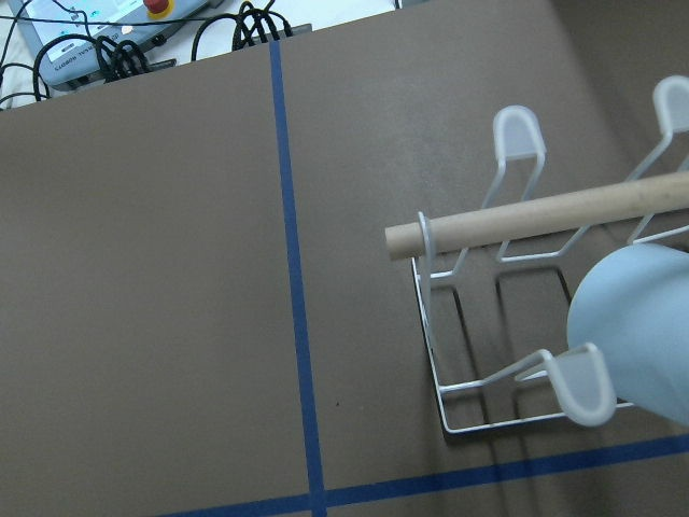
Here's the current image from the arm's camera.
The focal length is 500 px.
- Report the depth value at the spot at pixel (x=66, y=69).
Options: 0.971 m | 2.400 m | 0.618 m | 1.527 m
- 0.618 m
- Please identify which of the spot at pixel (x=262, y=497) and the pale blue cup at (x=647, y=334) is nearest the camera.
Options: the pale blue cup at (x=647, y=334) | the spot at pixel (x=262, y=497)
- the pale blue cup at (x=647, y=334)
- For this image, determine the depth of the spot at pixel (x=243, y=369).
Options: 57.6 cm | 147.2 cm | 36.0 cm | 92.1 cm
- 36.0 cm
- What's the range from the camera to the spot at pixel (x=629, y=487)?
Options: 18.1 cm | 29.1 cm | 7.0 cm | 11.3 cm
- 29.1 cm
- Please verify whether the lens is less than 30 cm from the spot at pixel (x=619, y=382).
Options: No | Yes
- Yes
